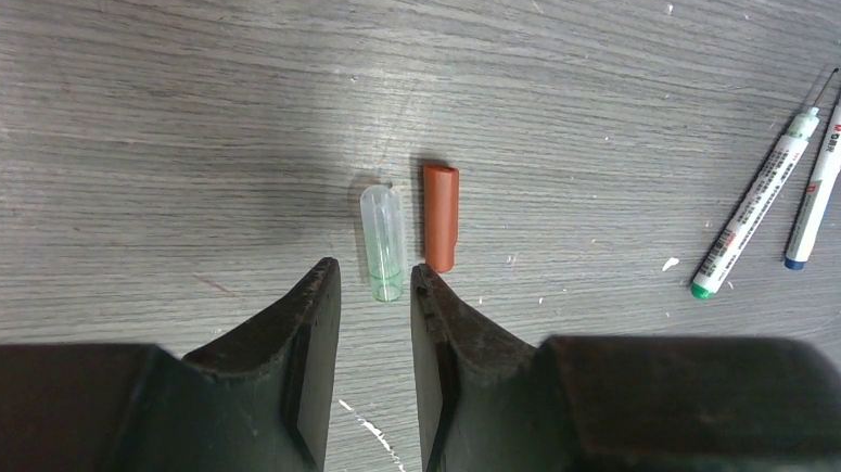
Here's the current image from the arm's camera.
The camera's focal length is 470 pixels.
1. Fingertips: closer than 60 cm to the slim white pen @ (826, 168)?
Yes
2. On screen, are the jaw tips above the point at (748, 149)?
No
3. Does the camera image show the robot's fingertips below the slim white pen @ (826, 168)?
Yes
